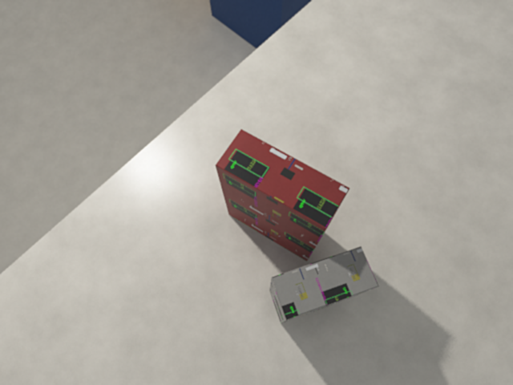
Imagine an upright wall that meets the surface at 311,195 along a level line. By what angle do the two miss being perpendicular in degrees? 0
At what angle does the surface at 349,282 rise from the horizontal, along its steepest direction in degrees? 0
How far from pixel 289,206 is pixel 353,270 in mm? 90
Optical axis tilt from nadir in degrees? 20
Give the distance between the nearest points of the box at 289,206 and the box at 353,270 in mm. 18
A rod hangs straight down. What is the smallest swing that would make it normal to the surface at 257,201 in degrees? 90
